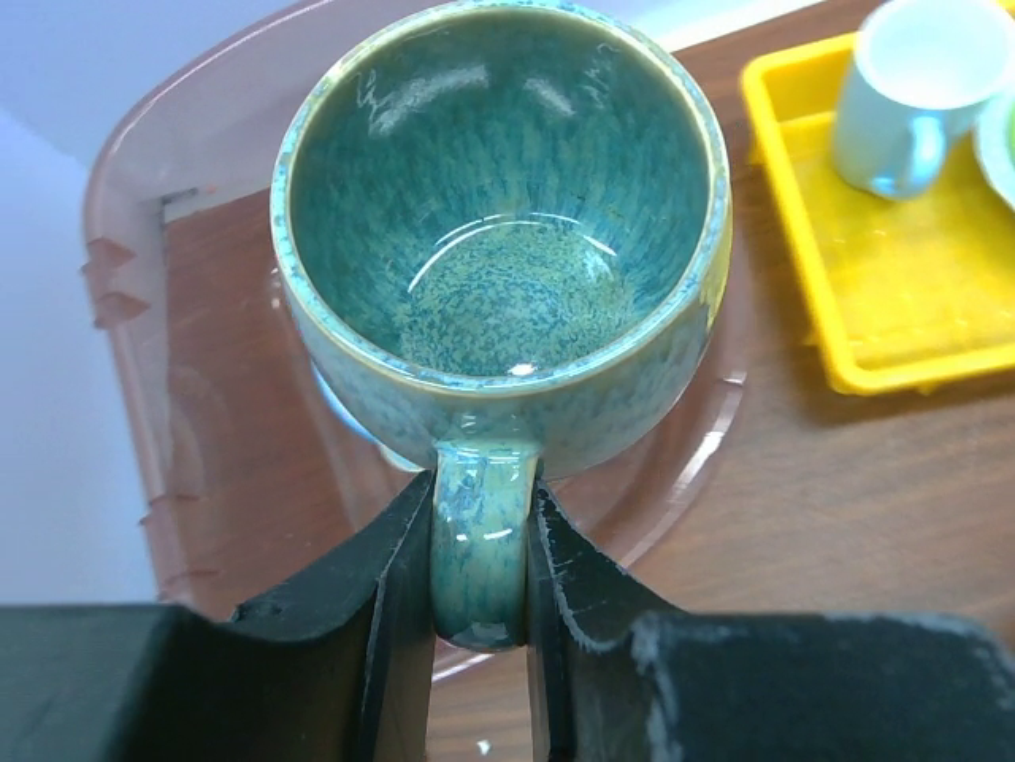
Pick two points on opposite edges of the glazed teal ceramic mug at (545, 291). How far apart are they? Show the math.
Actual size ≈ 8.6 cm
Edge pixels: (333, 390), (729, 207)
Size in the image = sqrt((729 - 333)^2 + (390 - 207)^2) = 436 px
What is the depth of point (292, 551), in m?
0.459
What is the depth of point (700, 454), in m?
0.419
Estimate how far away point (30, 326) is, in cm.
45.4
